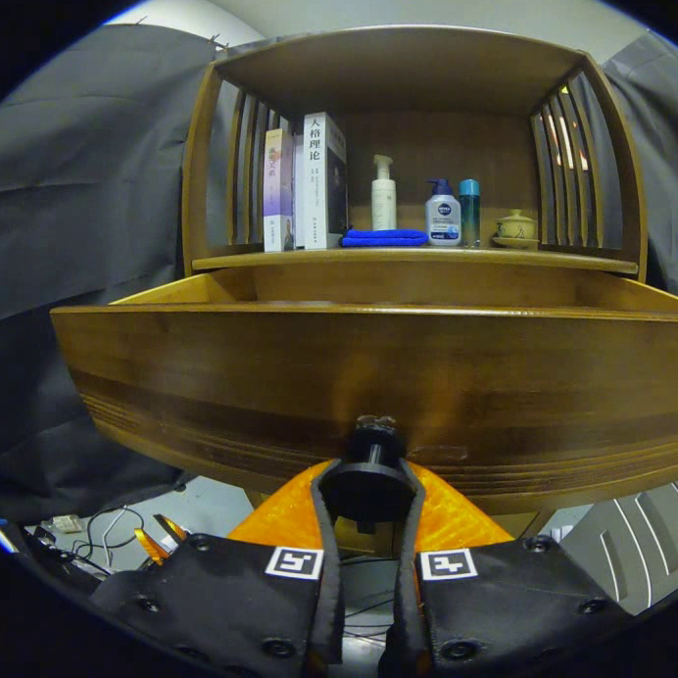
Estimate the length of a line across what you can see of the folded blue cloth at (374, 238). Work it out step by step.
Actual span ~ 13.0 cm
Endpoints: (343, 238), (427, 238)
Span in pixels = 427 - 343 = 84 px
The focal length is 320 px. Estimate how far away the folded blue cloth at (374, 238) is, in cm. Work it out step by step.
Depth = focal length * actual span / span in pixels = 320 * 13.0 / 84 = 49.5 cm
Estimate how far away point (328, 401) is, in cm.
14.4
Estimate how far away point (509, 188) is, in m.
0.55
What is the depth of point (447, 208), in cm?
48.9
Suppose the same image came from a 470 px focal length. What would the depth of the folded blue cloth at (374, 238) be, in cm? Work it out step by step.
Depth = focal length * actual span / span in pixels = 470 * 13.0 / 84 = 72.7 cm
